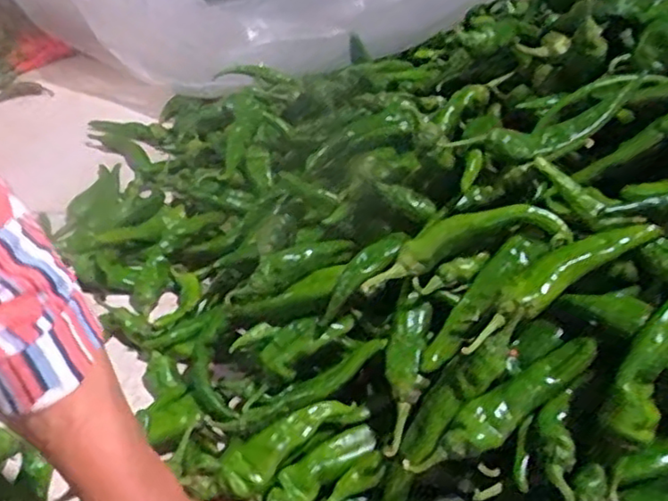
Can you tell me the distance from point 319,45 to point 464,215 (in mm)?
477

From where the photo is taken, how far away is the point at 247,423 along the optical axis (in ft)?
1.674

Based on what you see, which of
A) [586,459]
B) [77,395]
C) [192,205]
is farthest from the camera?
[192,205]

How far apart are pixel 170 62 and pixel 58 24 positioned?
1.012ft

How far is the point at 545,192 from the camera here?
1.580 ft

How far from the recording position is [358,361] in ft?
1.634

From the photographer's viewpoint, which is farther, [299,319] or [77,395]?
[299,319]

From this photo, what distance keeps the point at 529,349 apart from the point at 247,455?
0.203m

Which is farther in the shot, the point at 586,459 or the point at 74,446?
the point at 586,459

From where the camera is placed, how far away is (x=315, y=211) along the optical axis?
0.572 meters

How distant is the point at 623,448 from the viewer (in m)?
0.367

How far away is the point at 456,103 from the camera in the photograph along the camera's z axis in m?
0.560

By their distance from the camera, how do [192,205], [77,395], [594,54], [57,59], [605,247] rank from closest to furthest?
[77,395]
[605,247]
[594,54]
[192,205]
[57,59]

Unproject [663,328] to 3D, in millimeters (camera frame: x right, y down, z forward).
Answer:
(176, 42, 363)

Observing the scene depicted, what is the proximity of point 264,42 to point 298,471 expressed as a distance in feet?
2.047

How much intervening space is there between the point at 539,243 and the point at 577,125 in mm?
93

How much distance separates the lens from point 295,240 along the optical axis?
556 millimetres

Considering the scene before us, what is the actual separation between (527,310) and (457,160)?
5.49 inches

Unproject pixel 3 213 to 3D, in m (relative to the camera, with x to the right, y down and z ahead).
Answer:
(-0.152, -0.017, 0.305)

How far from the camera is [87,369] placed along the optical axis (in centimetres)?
33.7

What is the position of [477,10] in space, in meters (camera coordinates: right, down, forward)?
(0.174, -0.292, 0.820)

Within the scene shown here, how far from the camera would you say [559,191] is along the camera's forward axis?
466 mm

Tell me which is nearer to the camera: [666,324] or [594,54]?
[666,324]
